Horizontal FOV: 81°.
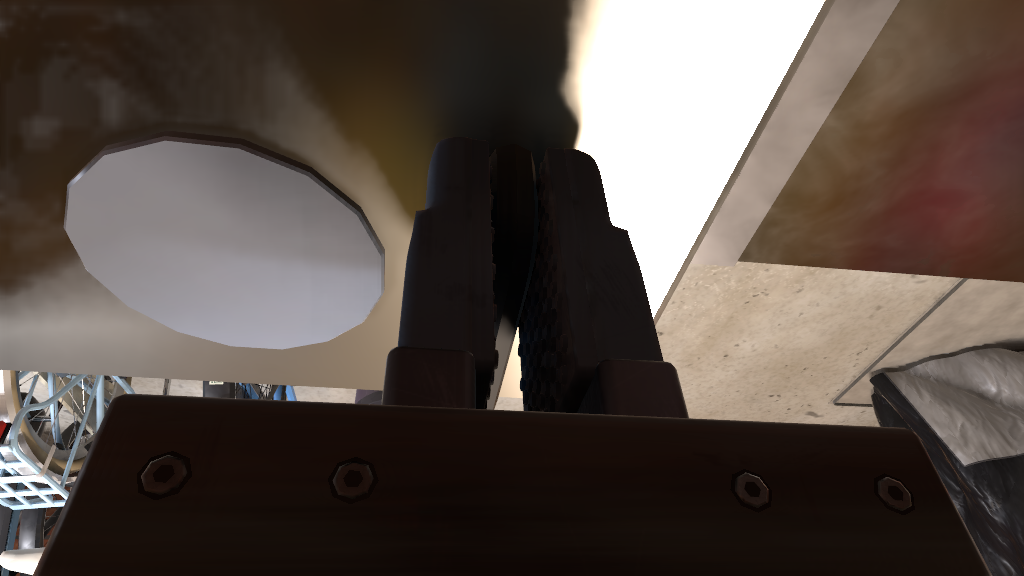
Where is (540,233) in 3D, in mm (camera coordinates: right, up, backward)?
(5, 10, -113)

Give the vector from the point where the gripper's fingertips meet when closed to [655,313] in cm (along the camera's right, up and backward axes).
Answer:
(4.1, -2.3, -3.5)

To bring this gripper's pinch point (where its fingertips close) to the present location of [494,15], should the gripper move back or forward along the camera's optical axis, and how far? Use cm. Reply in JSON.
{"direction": "back", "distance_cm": 2.8}

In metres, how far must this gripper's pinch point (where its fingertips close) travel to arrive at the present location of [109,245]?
0.089

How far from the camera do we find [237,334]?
161 millimetres

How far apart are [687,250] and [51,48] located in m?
0.133

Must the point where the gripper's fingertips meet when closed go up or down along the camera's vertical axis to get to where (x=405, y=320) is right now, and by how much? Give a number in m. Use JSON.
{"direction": "down", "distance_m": 0.020}

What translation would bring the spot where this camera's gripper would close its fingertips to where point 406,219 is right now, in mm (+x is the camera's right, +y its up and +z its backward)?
(-22, 0, -6)

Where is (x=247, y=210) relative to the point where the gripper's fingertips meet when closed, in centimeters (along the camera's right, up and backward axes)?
(-5.5, 0.1, 0.1)

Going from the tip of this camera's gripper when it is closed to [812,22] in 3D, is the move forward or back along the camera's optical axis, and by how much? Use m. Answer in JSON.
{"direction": "back", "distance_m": 0.025}

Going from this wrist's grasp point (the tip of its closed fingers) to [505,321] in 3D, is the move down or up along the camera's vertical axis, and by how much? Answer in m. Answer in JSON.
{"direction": "down", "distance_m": 0.023}

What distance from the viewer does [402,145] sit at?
0.398ft

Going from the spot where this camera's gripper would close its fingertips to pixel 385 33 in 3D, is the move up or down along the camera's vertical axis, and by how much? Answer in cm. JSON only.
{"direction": "up", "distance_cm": 2.8}

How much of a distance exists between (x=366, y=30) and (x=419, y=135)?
0.022 m

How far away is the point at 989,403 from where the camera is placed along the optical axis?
2.135 metres

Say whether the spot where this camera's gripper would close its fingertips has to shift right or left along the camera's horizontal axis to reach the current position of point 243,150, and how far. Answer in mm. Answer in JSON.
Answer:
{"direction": "left", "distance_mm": 50}

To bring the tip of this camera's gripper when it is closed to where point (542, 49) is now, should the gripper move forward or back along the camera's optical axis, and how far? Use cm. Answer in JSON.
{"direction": "back", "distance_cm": 2.3}

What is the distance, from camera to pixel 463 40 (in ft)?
0.346

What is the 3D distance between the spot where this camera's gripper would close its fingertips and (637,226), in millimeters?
33

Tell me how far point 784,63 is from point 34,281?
17.5 centimetres
